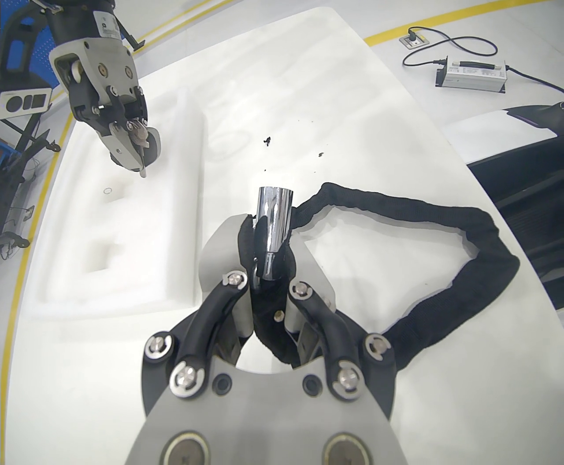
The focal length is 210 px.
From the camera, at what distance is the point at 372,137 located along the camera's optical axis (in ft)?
0.782

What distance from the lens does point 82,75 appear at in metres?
0.162

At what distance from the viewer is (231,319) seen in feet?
0.256

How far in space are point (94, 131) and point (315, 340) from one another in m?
0.460

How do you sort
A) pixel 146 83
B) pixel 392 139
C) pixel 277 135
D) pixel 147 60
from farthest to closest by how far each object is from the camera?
pixel 147 60 → pixel 146 83 → pixel 277 135 → pixel 392 139

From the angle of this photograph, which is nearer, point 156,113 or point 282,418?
point 282,418

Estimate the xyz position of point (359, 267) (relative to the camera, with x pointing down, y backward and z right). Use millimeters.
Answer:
(27, -189, 80)

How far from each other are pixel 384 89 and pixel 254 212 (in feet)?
0.766

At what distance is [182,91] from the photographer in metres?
0.297

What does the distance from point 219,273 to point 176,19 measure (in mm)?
3375

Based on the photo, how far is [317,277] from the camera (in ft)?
0.319

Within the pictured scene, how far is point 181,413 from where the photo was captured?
5.2 centimetres

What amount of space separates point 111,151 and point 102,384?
0.802 feet

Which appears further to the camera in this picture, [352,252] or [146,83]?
[146,83]

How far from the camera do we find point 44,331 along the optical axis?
25.2 centimetres

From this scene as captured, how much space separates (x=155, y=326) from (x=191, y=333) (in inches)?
7.39

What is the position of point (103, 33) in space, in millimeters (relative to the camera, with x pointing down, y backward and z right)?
(-177, -163, -145)

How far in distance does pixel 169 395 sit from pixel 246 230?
2.96 inches

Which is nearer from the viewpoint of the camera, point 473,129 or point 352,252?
point 352,252

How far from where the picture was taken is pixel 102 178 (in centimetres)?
28.4

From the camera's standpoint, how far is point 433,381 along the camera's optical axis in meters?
0.144

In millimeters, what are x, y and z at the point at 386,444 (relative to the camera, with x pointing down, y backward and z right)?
(50, -46, 28)

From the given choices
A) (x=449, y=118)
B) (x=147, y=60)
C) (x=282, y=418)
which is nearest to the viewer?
(x=282, y=418)
